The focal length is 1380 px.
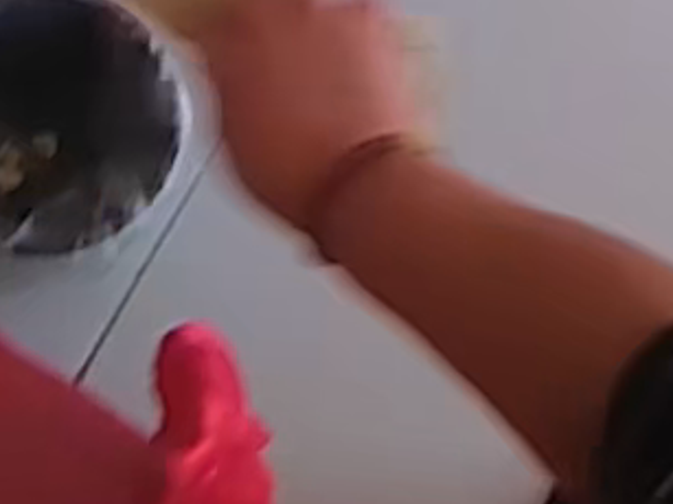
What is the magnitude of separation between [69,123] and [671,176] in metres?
0.773

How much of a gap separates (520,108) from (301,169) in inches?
47.44

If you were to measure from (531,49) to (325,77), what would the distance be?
117.3 centimetres

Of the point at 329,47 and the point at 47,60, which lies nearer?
the point at 329,47

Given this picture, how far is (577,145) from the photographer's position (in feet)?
5.773

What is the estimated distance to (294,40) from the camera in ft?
1.962

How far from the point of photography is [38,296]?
139.2cm

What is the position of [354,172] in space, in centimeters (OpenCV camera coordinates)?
(0.7, -3.3, 57.2)

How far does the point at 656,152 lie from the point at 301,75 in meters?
1.203

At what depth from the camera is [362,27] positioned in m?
0.600

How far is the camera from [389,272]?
562mm

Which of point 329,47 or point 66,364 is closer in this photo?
point 329,47

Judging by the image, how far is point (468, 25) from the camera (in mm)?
1741

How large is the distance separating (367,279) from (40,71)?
2.765 ft

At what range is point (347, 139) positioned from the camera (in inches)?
23.20

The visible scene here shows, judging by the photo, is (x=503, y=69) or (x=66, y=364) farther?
(x=503, y=69)

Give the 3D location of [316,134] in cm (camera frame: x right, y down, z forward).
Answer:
(-0.9, -5.0, 59.1)

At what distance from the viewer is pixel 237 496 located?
71.2 cm

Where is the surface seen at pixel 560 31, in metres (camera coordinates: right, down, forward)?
(0.268, -0.267, 1.698)

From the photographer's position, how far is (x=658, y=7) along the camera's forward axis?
5.450ft

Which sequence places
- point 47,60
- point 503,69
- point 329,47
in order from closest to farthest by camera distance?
point 329,47 → point 47,60 → point 503,69

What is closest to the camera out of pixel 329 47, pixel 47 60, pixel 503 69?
pixel 329 47

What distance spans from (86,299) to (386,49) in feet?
2.726
